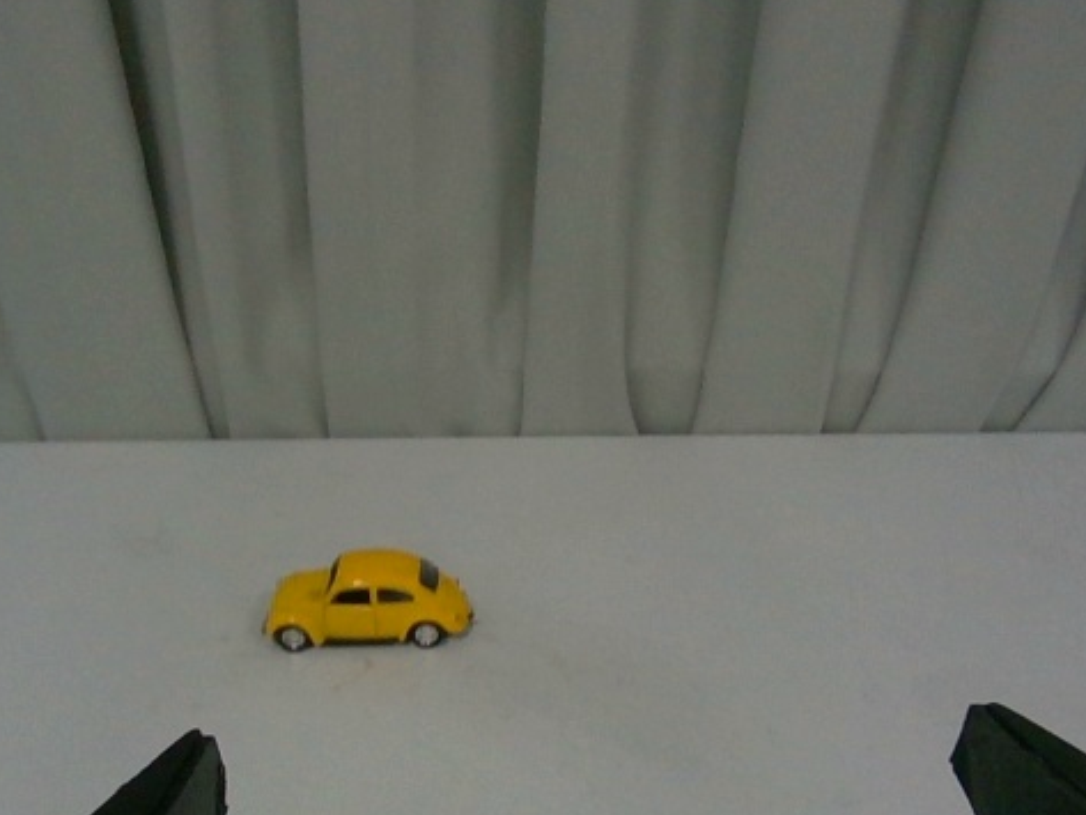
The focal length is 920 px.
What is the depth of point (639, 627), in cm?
53.7
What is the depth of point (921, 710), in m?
0.47
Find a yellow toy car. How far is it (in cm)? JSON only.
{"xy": [377, 595], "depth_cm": 48.2}
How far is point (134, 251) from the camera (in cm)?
60.6
